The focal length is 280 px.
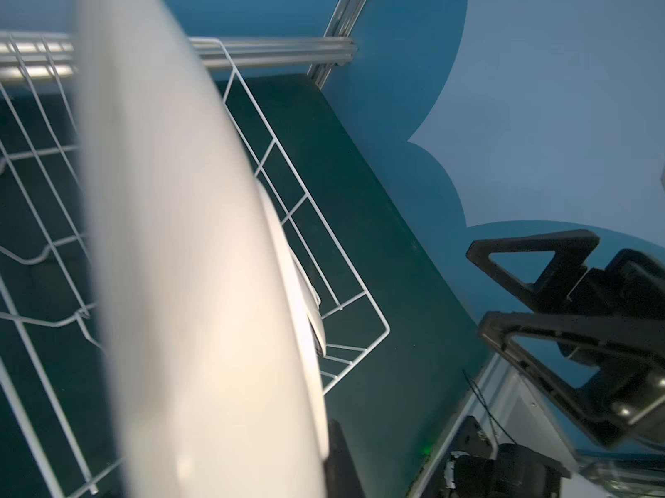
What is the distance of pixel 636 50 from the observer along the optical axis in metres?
0.422

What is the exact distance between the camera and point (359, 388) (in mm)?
425

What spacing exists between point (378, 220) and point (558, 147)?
0.985ft

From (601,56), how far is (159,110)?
58.8 centimetres

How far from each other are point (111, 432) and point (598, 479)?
861mm

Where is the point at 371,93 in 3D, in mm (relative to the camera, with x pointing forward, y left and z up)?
(654, -79, 311)

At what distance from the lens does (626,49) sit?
0.426 metres

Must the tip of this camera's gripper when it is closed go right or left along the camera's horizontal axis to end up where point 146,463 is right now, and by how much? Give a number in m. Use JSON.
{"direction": "left", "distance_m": 0.028}

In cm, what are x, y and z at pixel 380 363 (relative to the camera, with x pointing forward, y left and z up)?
(46.5, -7.9, -18.3)

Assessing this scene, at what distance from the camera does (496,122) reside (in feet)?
1.774

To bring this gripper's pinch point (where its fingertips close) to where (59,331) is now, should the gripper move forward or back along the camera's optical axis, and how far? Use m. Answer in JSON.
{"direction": "forward", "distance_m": 0.176}

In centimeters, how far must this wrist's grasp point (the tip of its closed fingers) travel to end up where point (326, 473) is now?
2.9

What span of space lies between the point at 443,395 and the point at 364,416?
18.1cm

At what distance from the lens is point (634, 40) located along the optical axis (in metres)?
0.419

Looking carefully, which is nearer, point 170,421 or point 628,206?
point 170,421

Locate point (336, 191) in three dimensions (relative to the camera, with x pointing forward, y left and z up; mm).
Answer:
(570, -4, 102)

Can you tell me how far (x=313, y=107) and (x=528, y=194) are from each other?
1.467 ft

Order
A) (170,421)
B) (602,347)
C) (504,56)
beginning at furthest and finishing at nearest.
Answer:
(504,56) → (602,347) → (170,421)

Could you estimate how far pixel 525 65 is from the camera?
1.615ft

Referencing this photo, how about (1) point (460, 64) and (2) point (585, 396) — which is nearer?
(2) point (585, 396)

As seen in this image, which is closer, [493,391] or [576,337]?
[576,337]

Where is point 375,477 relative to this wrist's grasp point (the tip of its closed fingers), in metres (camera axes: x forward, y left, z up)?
(0.295, -0.072, -0.249)

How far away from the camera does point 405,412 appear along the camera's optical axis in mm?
451

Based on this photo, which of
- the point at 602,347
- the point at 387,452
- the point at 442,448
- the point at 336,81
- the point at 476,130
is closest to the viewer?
the point at 602,347

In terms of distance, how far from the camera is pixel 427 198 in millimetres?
660

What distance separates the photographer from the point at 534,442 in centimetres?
57.8

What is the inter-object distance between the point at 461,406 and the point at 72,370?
23.50 inches
